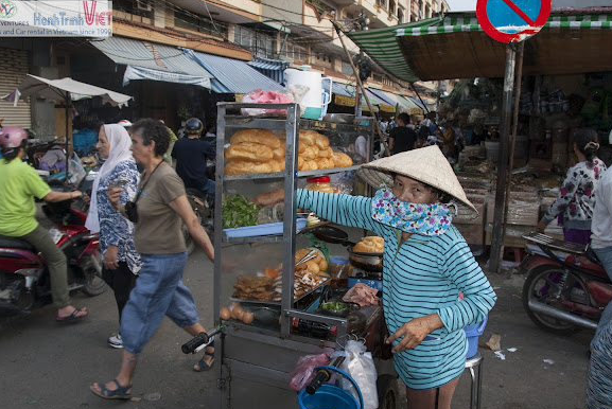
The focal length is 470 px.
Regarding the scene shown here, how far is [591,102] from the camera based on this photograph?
329 inches

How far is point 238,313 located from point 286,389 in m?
0.49

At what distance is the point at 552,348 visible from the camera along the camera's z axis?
13.9ft

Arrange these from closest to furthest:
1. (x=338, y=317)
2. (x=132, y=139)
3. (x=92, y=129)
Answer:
(x=338, y=317), (x=132, y=139), (x=92, y=129)

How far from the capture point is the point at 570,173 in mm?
4938

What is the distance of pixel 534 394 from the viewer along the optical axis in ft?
11.5

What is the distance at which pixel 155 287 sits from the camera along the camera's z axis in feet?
10.3

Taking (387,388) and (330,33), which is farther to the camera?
(330,33)

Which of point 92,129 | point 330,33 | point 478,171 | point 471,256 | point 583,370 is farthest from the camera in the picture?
point 330,33

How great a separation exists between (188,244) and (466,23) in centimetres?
467

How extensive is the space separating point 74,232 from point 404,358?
3.64 m

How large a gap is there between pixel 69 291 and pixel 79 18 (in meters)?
9.40

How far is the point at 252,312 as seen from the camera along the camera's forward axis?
8.72 ft

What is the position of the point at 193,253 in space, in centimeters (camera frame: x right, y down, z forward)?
(-163, 72, 682)

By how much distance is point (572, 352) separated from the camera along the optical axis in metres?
4.17

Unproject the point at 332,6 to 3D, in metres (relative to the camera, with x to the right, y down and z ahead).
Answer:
(1.84, -13.78, 32.95)

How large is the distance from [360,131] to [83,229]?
9.57 feet

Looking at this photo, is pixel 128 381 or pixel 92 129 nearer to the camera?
pixel 128 381

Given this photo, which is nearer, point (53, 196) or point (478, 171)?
point (53, 196)

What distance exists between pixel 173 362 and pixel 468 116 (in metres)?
8.88

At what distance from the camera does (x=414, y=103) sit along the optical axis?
129ft

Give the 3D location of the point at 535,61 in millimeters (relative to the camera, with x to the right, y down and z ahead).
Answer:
(3776, -2351, 7820)

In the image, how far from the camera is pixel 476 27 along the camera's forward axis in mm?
5970
